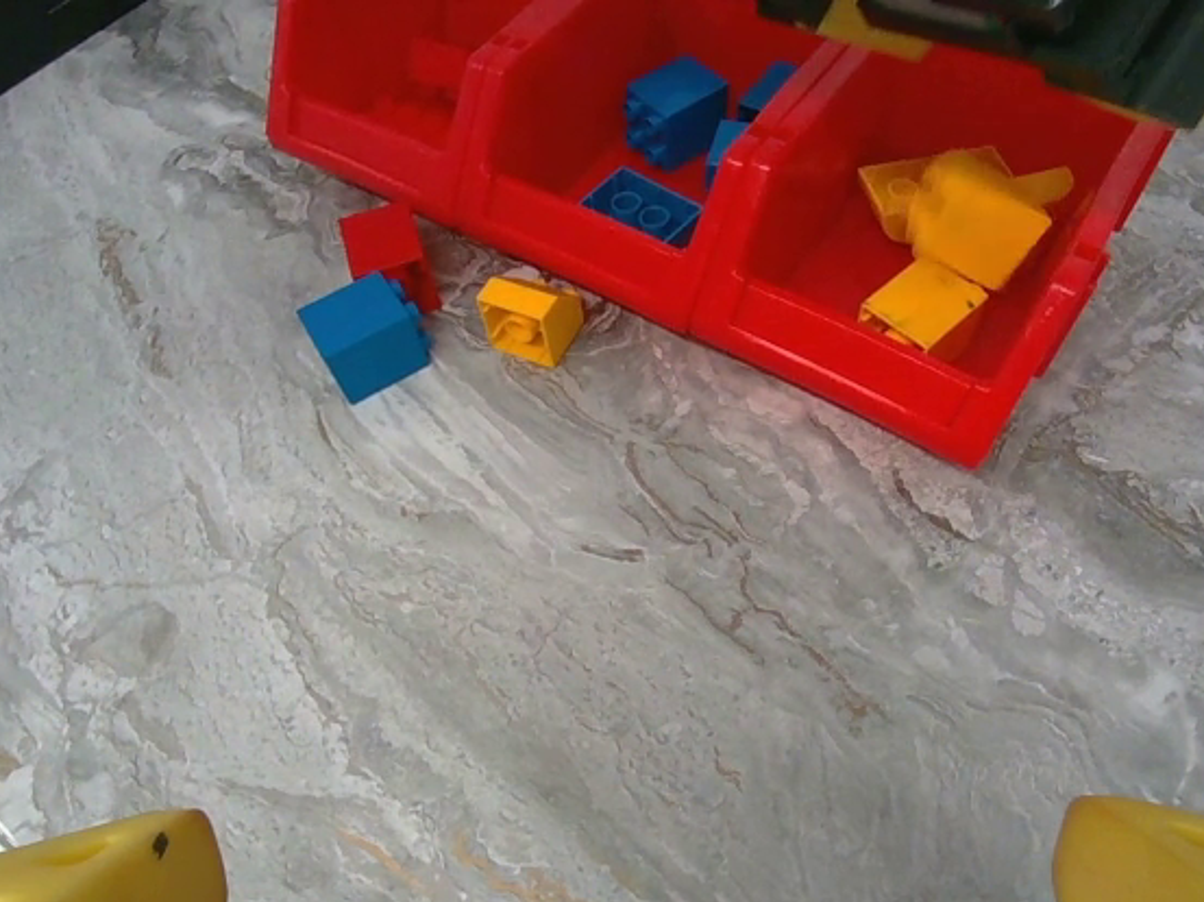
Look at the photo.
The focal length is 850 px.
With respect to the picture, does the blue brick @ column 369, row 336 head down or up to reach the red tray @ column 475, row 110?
up
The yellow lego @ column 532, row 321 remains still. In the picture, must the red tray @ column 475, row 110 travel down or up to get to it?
down
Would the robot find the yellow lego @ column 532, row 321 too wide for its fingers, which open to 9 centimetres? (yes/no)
no
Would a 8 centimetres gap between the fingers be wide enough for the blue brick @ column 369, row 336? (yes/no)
yes
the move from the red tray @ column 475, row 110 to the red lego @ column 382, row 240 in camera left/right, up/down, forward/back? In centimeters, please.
4.3 centimetres to the left; 4.8 centimetres down; 1.8 centimetres forward
